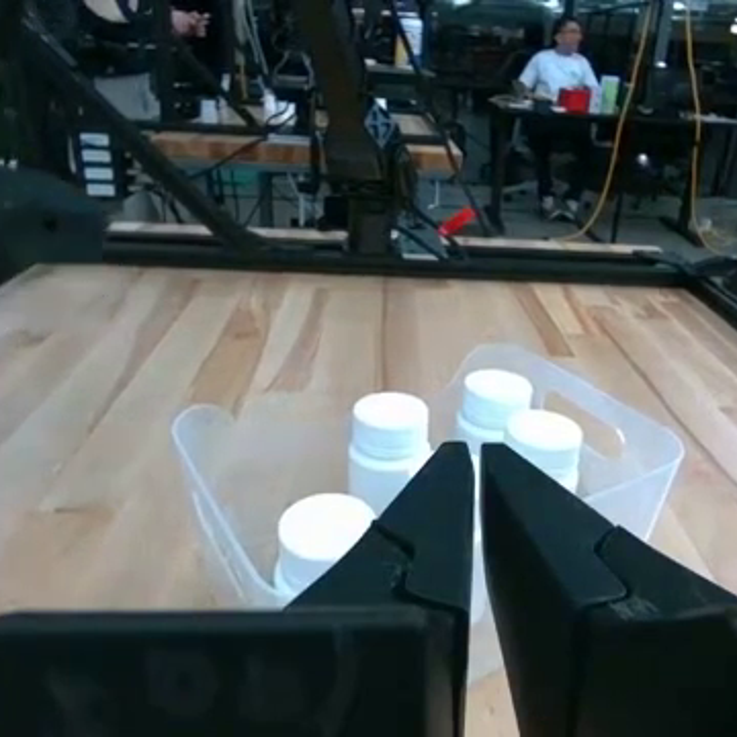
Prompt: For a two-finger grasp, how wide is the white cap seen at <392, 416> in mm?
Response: Approximately 34 mm.

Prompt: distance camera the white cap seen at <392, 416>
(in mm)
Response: Approximately 311 mm.

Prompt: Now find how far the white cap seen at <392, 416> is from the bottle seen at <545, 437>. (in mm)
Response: Approximately 71 mm.

